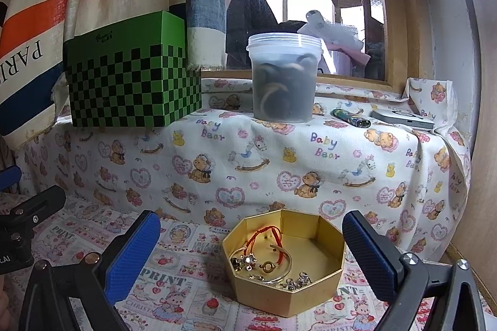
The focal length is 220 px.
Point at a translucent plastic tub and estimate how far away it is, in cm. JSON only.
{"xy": [284, 59], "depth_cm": 22.6}
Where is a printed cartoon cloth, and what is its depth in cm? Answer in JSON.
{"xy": [219, 166], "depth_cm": 25.6}
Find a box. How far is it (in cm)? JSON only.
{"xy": [314, 243], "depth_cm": 24.0}
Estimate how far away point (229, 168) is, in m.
0.26
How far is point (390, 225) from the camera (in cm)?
25.4
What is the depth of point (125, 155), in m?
0.27
